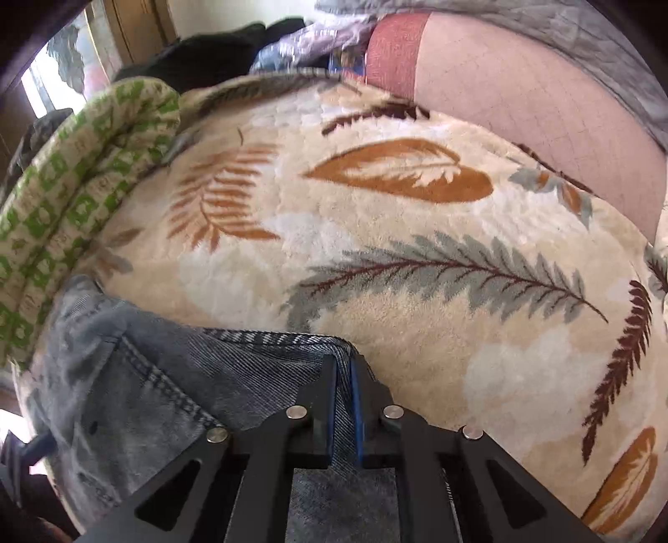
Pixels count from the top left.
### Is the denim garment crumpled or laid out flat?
The denim garment is crumpled.

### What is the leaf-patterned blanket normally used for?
It is normally used for keeping warm.

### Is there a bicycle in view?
No, there isn't.

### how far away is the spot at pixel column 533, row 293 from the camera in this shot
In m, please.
0.147

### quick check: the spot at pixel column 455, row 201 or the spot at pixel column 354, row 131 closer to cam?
spot at pixel column 455, row 201

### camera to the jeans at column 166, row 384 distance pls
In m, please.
0.102

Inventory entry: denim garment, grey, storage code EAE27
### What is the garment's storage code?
The storage code is EAE27.

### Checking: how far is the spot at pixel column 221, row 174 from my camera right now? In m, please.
0.229

